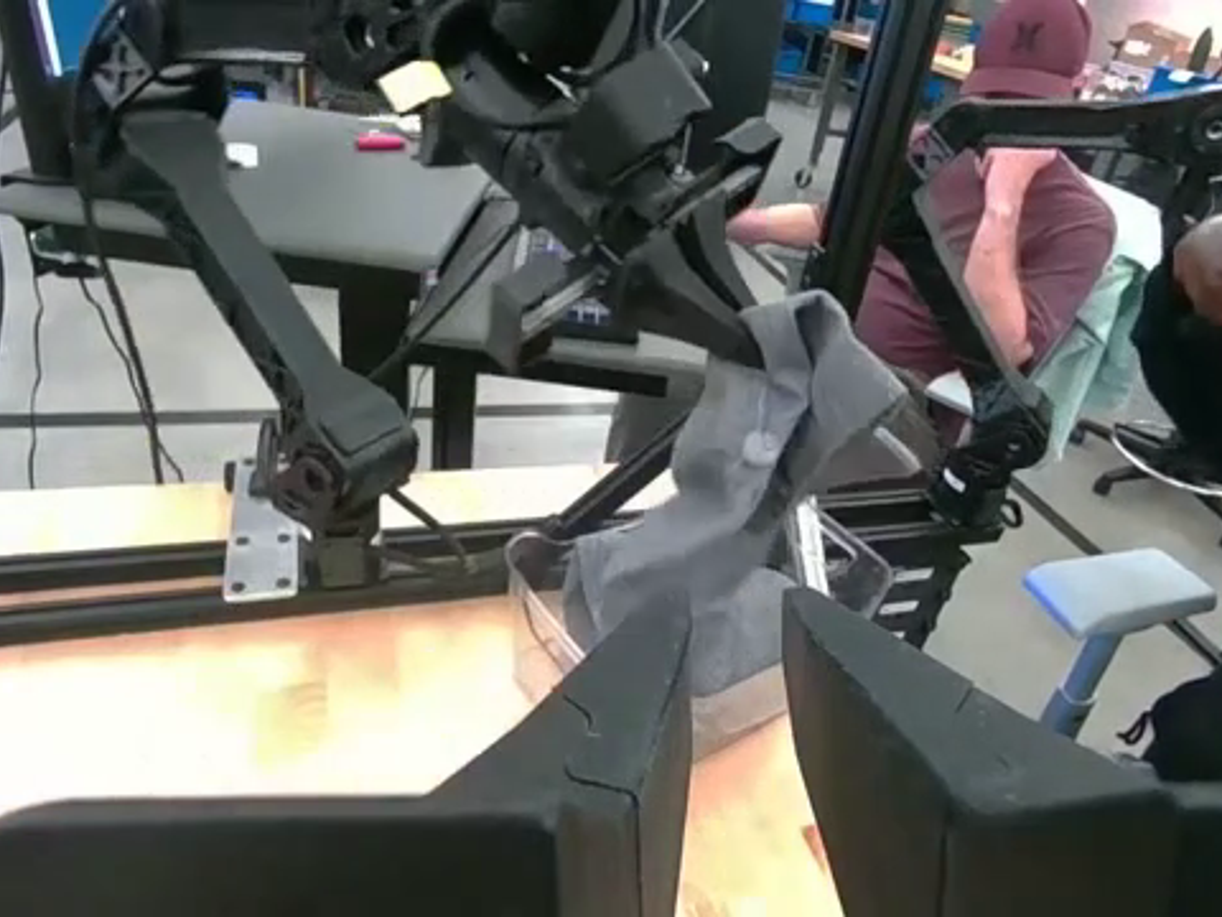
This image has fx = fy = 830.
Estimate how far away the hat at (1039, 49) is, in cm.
128.2
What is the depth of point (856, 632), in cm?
8.8
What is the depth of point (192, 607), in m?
0.573
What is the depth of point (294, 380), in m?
0.552
